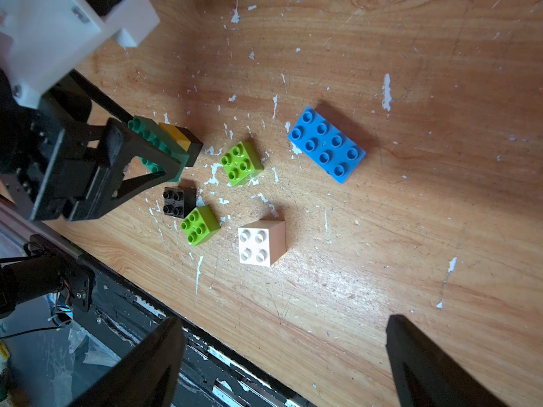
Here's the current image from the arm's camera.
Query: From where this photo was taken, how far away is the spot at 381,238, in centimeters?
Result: 19.6 centimeters
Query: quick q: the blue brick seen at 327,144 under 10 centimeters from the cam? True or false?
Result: false
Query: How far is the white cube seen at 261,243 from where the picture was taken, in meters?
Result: 0.203 meters
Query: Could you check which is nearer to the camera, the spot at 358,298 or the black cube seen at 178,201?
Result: the spot at 358,298
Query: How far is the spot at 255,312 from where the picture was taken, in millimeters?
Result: 264 millimeters
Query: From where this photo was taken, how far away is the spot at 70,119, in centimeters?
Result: 14.7 centimeters
